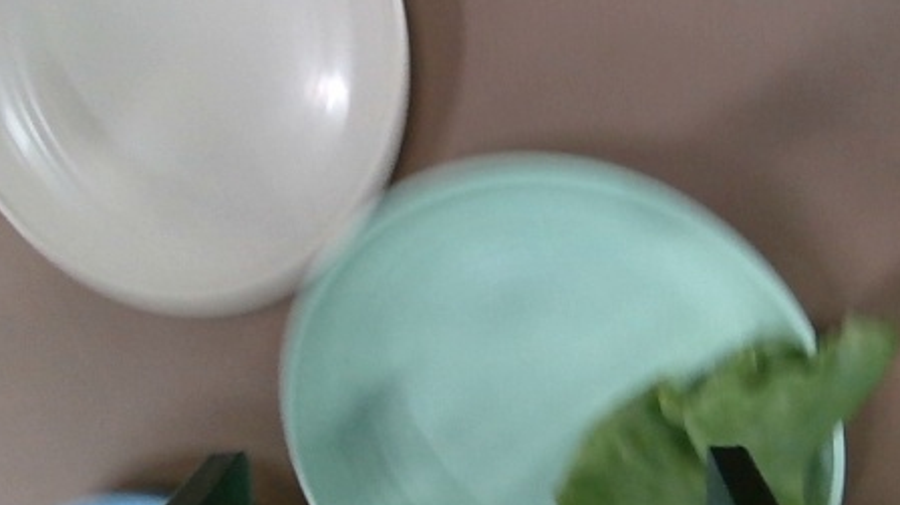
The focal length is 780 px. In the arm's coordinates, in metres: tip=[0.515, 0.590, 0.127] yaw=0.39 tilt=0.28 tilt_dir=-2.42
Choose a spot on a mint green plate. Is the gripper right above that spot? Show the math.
Mint green plate: pixel (514, 292)
Where the gripper would land: (590, 274)
Error right in the image ≈ -0.028 m
Error up in the image ≈ -0.009 m
Image right, in the arm's axes = (cos(yaw), sin(yaw)) = (cos(0.39), sin(0.39)) = (0.925, 0.380)
Image up, in the arm's axes = (-sin(yaw), cos(yaw)) = (-0.380, 0.925)
Move = error right × image right + error up × image up = -0.028 × (0.925, 0.380) + (-0.009) × (-0.380, 0.925) = (-0.022, -0.019) m
New position = tip + move = (0.515, 0.590) + (-0.022, -0.019) = (0.493, 0.571) m
Distance to move = √((-0.022)² + (-0.019)²) = 0.029 m
Lined up (within 0.02 m)? 0.029 ≥ 0.02, so no
